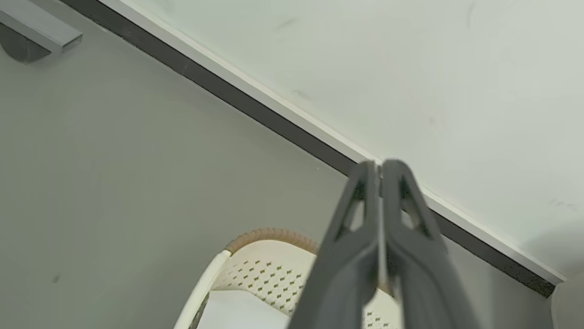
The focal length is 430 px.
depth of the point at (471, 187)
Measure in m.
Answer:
0.756 metres
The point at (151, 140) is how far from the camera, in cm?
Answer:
67.6 centimetres
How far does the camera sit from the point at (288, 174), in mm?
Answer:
757 millimetres
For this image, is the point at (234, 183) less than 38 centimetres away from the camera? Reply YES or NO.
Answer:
NO
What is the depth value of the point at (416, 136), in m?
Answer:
0.721 metres
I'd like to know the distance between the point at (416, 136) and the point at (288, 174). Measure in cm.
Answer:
23.0 centimetres
